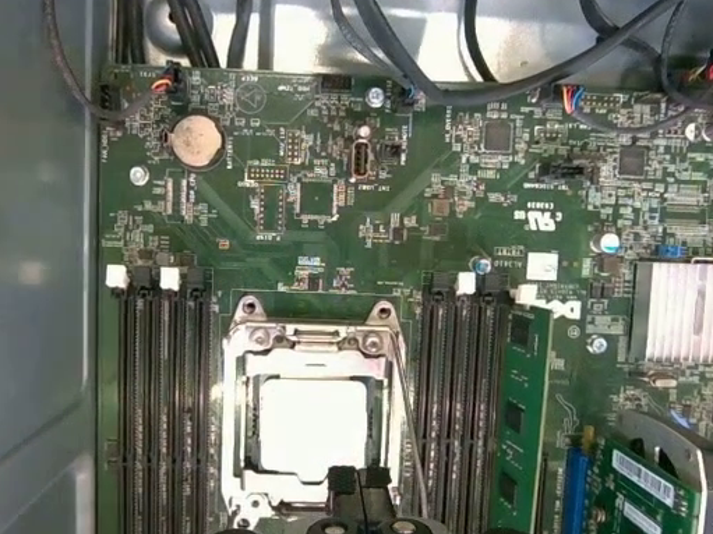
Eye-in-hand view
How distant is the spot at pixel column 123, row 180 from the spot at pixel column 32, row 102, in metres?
approximately 0.054 metres

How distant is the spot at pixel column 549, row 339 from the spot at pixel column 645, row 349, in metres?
approximately 0.057 metres

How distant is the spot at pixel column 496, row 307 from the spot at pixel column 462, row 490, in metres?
approximately 0.080 metres

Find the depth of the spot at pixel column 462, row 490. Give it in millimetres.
approximately 238 millimetres

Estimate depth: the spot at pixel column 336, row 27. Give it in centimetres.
approximately 23.7 centimetres

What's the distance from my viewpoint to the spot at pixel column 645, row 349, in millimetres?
approximately 232 millimetres

